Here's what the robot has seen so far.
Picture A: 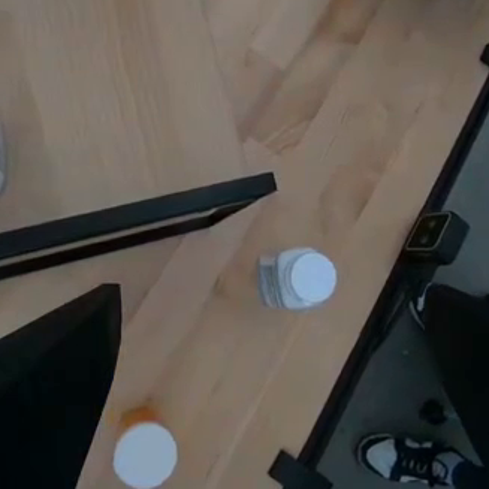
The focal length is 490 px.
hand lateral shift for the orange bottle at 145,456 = left: 3 inches
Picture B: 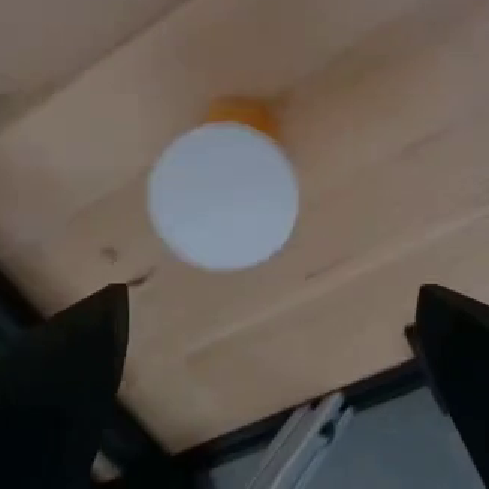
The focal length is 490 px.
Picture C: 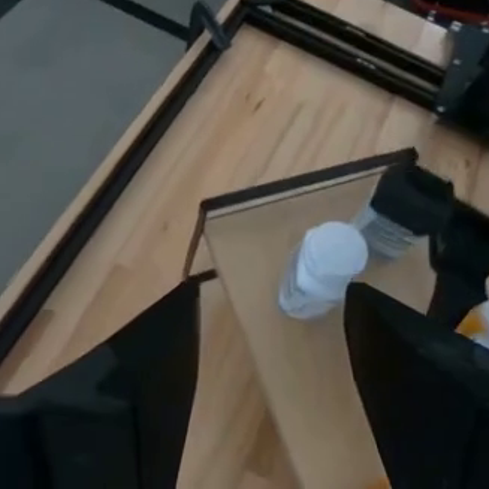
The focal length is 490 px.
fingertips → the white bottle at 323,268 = 8 inches
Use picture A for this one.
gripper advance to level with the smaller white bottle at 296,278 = 10 inches
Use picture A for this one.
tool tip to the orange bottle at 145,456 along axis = 7 inches
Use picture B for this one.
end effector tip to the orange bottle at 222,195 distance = 2 inches
